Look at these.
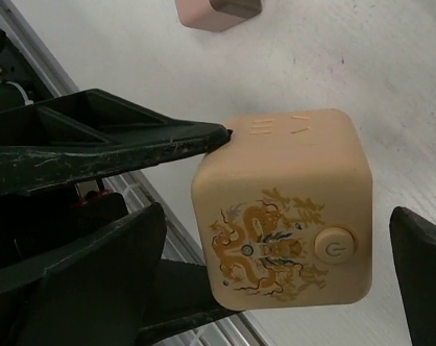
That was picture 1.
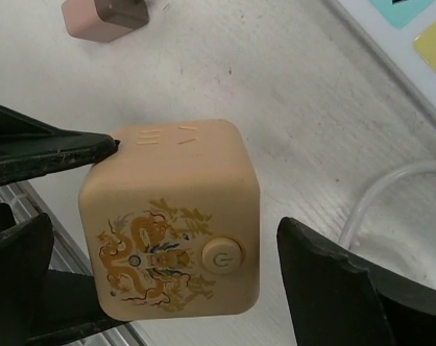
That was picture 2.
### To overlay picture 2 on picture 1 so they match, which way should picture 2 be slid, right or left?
right

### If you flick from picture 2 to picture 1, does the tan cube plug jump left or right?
right

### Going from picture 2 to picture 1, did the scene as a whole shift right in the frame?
yes

